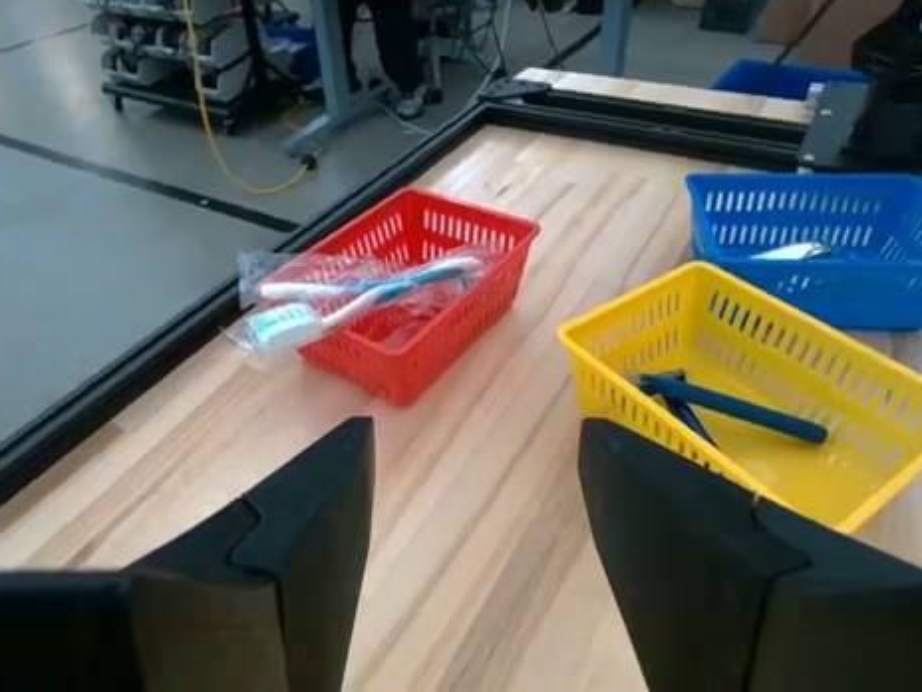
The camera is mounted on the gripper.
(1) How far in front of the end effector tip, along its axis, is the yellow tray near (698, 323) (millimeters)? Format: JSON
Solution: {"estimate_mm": 263}
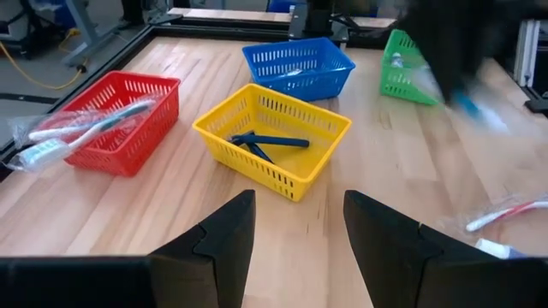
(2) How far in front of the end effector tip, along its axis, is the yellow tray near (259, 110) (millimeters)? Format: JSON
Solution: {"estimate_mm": 289}
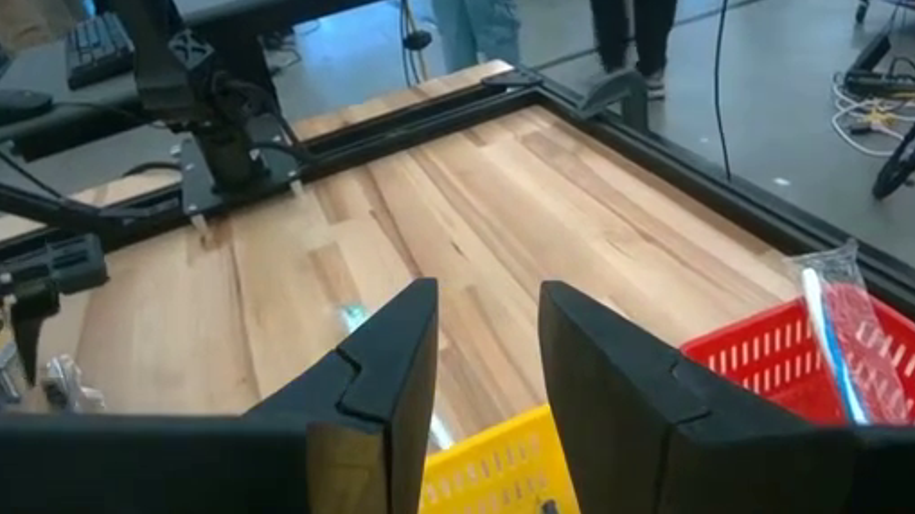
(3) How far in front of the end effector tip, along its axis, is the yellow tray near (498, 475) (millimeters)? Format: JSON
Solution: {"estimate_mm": 127}
